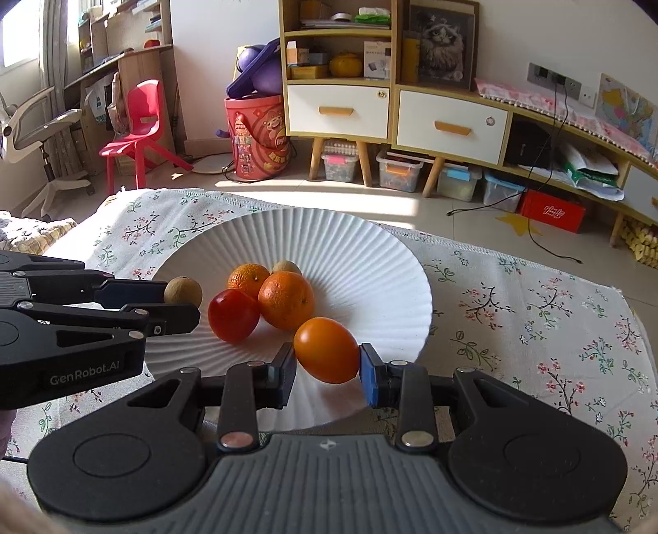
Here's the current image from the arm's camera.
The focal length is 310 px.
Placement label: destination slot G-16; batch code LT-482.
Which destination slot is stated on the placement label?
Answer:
The stated destination slot is G-16.
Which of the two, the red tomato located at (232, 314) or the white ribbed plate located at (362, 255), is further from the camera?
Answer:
The white ribbed plate.
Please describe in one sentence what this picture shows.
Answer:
Black gripper jaws are positioned over a table on which a plate holds several round fruits, with a sunlit room containing furniture and storage items in the background.
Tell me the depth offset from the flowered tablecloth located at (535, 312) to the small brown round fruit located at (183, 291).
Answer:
About -6.5 cm.
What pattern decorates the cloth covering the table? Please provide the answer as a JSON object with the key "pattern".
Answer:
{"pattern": "floral sprigs"}
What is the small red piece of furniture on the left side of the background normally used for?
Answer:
Sitting on.
